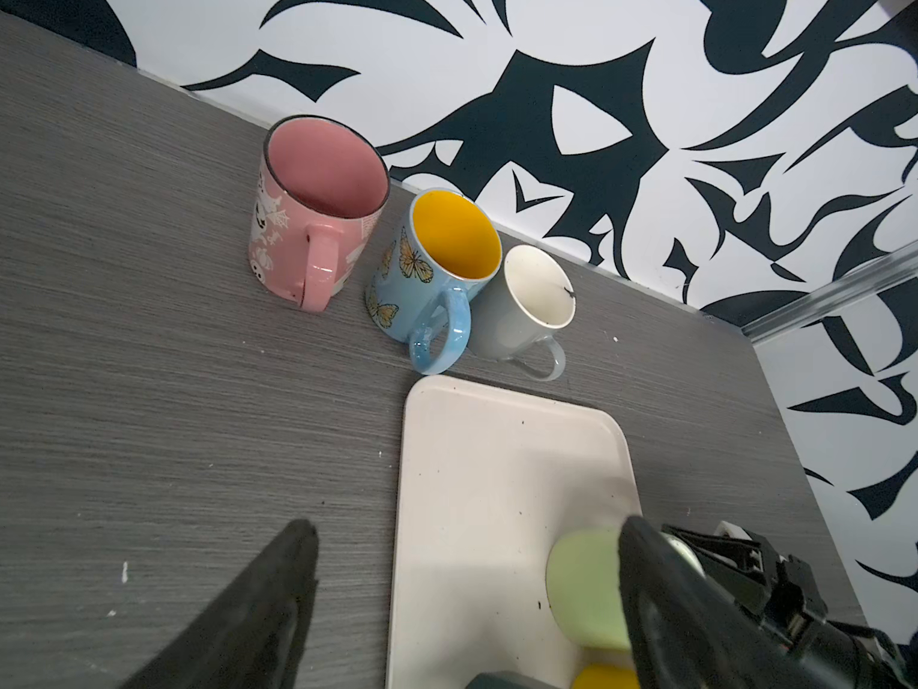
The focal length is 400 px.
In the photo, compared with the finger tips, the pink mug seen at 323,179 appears higher.
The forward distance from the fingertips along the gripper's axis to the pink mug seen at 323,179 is 27.6 centimeters.
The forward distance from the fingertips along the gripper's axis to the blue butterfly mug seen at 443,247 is 29.0 centimeters.
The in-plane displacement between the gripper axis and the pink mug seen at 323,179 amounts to 11.1 centimeters to the left and 3.2 centimeters up.
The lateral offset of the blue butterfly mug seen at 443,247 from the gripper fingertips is 1.5 centimeters to the left.
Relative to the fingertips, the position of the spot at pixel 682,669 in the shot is lower.
